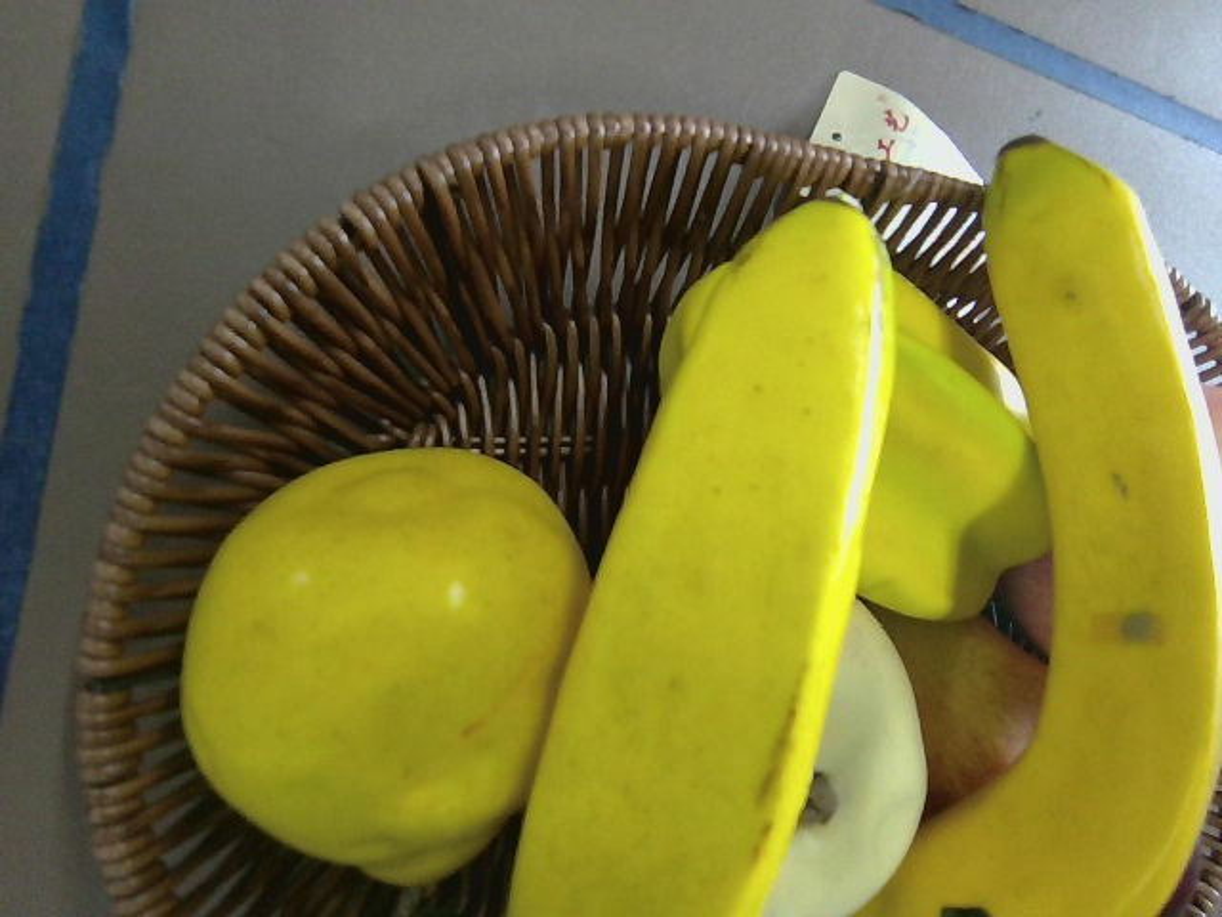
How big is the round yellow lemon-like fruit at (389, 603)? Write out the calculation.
Real size ~ 7.0 cm
Edge pixels: (313, 854), (438, 447)
Size in pixels = sqrt((438 - 313)**2 + (854 - 447)**2) = 426 px
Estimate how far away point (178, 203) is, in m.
0.187
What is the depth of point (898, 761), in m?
0.167
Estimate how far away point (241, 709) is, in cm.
12.8
